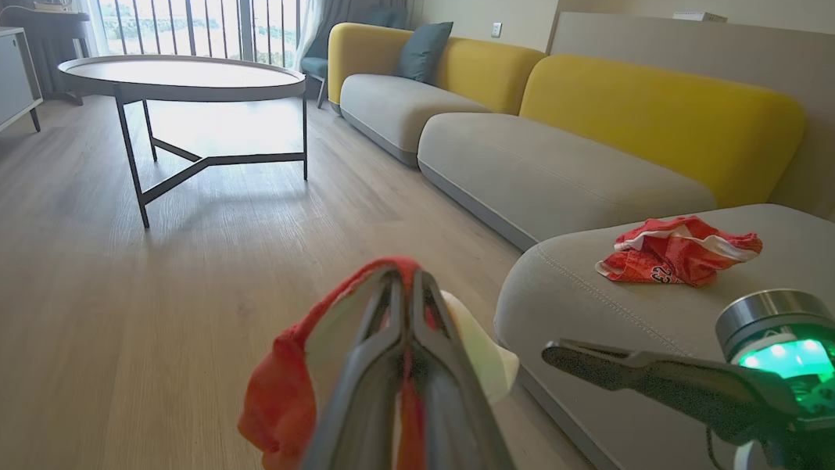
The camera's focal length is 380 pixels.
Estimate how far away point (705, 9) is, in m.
1.924
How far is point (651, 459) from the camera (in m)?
0.541
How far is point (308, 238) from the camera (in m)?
1.317
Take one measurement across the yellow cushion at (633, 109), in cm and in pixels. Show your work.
Actual span ≈ 114.3 cm
Edges: (531, 74), (787, 163)
Span in the image = √((787 − 531)² + (163 − 74)²) = 271 px
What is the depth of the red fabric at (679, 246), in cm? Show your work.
Actual span ≈ 11.3 cm
Edges: (677, 282), (681, 216)
Span in the image = √((681 − 677)² + (282 − 216)²) = 66 px
Depth = focal length × actual span / span in the image = 380 × 11.3 / 66 = 65.1 cm
